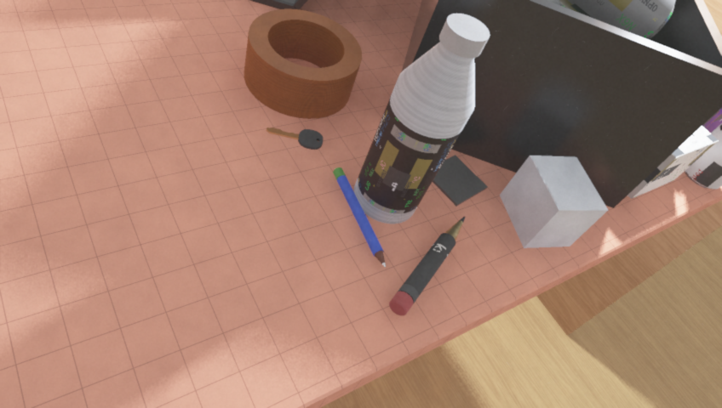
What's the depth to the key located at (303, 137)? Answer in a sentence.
The camera is 479 millimeters from the key located at (303, 137).
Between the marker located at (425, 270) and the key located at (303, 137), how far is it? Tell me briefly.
About 174 millimeters, straight-line.
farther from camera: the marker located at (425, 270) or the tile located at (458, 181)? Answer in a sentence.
The tile is more distant.
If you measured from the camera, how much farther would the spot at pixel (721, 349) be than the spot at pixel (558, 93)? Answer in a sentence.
The spot at pixel (721, 349) is 928 millimeters farther back.
